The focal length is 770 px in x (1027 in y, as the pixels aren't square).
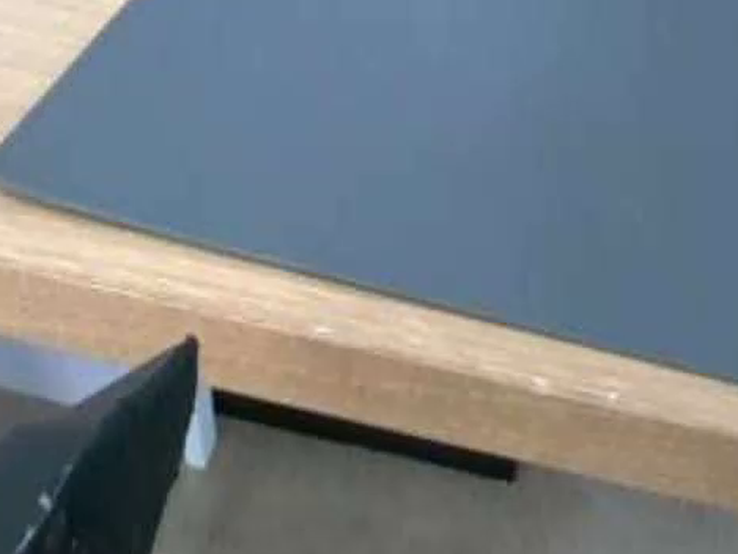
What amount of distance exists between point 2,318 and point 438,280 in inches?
5.06

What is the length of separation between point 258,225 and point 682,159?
0.15 m

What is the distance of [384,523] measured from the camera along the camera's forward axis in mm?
1204

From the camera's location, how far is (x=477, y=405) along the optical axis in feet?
0.70

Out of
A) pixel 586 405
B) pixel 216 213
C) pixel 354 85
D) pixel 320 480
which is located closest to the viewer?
pixel 586 405

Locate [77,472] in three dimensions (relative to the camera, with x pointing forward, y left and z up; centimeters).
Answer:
(9.4, 3.5, -1.8)

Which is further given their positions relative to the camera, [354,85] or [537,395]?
[354,85]

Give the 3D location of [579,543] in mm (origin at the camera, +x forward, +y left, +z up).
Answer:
(1165, -330, -314)

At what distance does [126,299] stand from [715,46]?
0.27 meters

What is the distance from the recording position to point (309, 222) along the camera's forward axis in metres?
0.24

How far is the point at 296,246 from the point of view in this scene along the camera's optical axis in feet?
0.77

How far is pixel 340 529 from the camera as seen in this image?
1.20m

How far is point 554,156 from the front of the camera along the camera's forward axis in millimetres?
277

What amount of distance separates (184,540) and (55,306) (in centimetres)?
102.4

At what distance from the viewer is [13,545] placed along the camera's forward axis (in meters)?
0.08

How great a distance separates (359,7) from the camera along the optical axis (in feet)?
1.11

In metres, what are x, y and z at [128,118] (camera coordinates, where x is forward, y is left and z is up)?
(0.271, 0.081, 0.039)

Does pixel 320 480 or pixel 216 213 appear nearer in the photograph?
pixel 216 213

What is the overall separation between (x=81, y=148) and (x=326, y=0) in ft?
0.41

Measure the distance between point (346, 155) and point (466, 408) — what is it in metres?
0.09

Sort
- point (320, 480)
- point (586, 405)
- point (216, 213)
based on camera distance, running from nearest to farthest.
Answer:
point (586, 405) < point (216, 213) < point (320, 480)

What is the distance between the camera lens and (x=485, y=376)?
8.30 inches

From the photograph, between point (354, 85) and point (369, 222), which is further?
point (354, 85)
